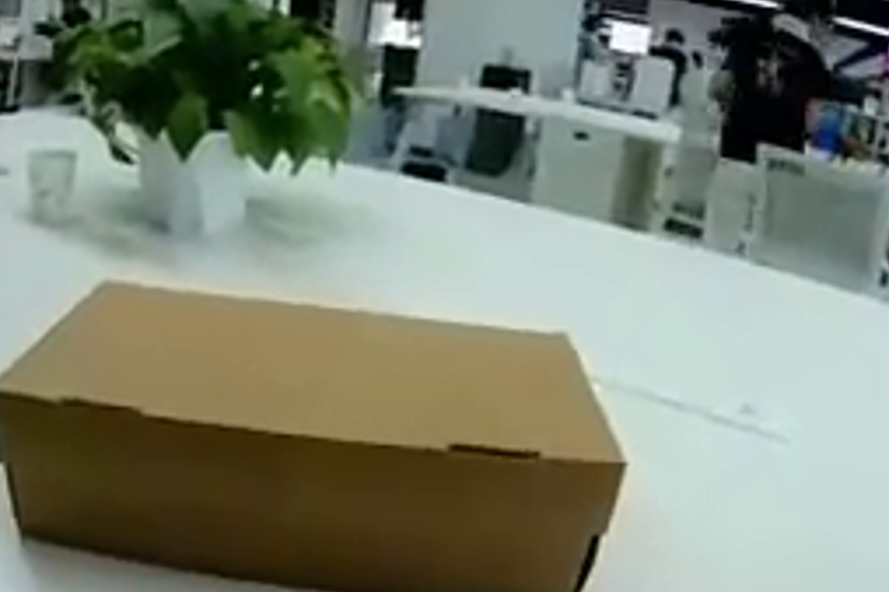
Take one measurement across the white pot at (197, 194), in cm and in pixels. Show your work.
Actual size ≈ 13.2 cm
Edges: (141, 185), (246, 185)
Size in pixels = 246 - 141 = 105 px
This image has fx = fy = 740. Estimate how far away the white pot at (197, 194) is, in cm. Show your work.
Distance = focal length × actual size / size in pixels = 740 × 13.2 / 105 = 93.0 cm
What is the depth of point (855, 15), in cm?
502.3
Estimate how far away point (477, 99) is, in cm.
373.9
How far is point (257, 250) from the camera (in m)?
0.848
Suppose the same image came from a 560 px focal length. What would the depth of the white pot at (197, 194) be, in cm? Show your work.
Distance = focal length × actual size / size in pixels = 560 × 13.2 / 105 = 70.4 cm
